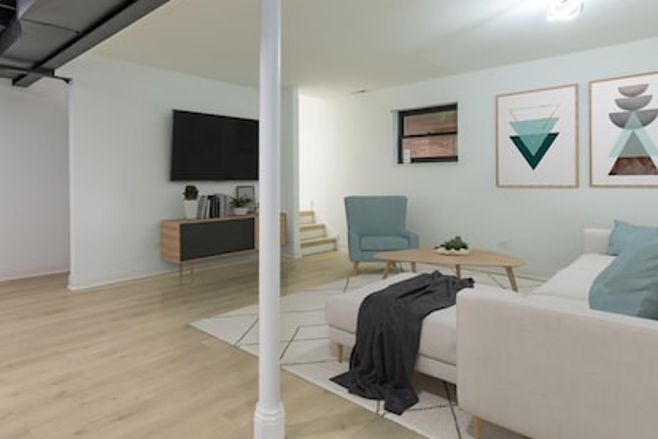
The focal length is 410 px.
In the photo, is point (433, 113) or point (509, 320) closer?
point (509, 320)

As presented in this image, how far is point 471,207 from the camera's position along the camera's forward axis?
5.50 m

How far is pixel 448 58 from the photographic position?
4588 mm

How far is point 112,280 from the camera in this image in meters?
4.39

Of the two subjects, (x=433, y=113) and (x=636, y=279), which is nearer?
(x=636, y=279)

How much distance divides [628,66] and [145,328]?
5.21 m

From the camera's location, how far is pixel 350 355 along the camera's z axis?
8.77 feet

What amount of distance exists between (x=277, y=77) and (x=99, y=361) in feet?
6.99

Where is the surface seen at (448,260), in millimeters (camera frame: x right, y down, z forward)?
(1088, 353, 4067)

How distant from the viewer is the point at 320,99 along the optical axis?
22.1ft

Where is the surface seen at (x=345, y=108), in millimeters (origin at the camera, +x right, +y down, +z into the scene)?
(236, -1797, 6510)

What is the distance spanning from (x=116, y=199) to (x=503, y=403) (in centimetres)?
416

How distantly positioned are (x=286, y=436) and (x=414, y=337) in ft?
2.66

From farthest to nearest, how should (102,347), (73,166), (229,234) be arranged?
1. (229,234)
2. (73,166)
3. (102,347)

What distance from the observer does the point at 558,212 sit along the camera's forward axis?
4.94m

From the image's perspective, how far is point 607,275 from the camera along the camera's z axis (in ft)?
6.77

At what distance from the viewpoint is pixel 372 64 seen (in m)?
4.66

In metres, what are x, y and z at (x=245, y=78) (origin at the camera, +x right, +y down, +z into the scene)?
(-1.13, -1.88, 5.19)

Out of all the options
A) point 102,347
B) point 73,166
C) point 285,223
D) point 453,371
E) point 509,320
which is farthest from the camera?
point 285,223

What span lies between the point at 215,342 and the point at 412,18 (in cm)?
296

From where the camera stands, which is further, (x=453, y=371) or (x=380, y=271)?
(x=380, y=271)

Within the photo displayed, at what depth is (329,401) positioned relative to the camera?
89.7 inches

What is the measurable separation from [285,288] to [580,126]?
363 centimetres
